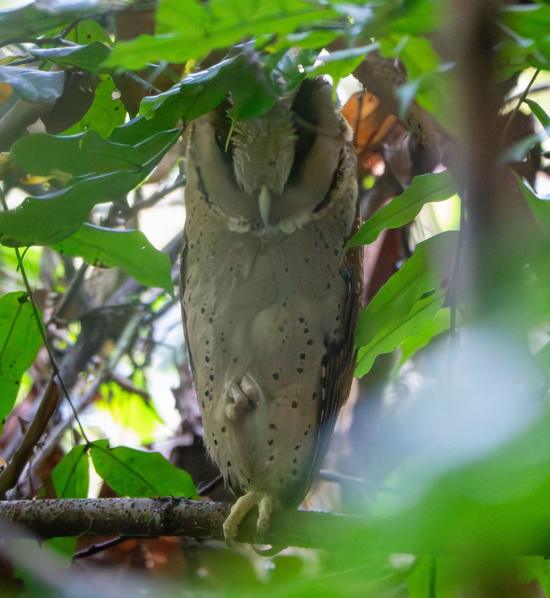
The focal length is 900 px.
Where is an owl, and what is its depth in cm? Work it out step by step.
Pixel: (271, 290)
Endpoints: (260, 534), (278, 100)
Size in pixels = sqrt((278 - 260)^2 + (534 - 100)^2) = 434 px
Real size ≈ 25.6 cm
Distance = focal length * real size / size in pixels = 900 * 25.6 / 434 = 53.1 cm
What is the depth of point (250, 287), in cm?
52.8
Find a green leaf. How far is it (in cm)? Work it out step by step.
Pixel: (87, 154)
Endpoints: (14, 156), (168, 148)
Size in pixels = sqrt((168 - 14)^2 + (156 - 148)^2) = 154 px
Real size ≈ 6.9 cm
Distance = focal length * real size / size in pixels = 900 * 6.9 / 154 = 40.3 cm
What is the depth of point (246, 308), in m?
0.531
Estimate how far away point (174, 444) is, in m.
0.715
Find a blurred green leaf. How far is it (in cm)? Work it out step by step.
Pixel: (405, 300)
Endpoints: (355, 374), (457, 233)
Size in pixels = sqrt((457 - 355)^2 + (374 - 233)^2) = 174 px
Real size ≈ 8.4 cm
Distance = focal length * real size / size in pixels = 900 * 8.4 / 174 = 43.4 cm
